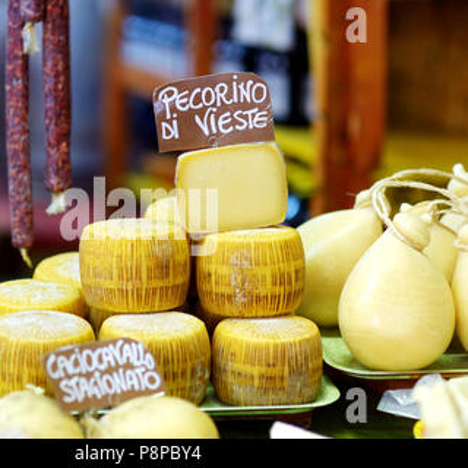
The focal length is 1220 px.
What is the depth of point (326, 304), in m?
1.548
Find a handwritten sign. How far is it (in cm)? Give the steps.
Location: (101, 373)
Endpoints: (48, 378), (157, 370)
Size in pixels = sqrt((157 - 48)**2 + (378 - 370)**2) = 109 px
Actual size ~ 11.1 cm
Distance from the camera = focal length * actual size / size in pixels = 1220 * 11.1 / 109 = 124.2 cm
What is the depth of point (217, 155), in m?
1.440
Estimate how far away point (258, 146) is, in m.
1.444
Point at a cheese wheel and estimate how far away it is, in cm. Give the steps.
Location: (266, 361)
Endpoints: (212, 363), (321, 359)
Size in pixels = sqrt((321 - 212)**2 + (363 - 359)**2) = 109 px
Actual size ~ 11.9 cm
Distance from the camera = focal length * actual size / size in pixels = 1220 * 11.9 / 109 = 133.2 cm
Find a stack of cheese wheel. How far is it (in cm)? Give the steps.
Location: (249, 275)
Endpoints: (223, 146), (275, 404)
Size in pixels = sqrt((275 - 223)**2 + (404 - 146)**2) = 263 px
Actual size ~ 30.2 cm
Distance from the camera = focal length * actual size / size in pixels = 1220 * 30.2 / 263 = 140.1 cm
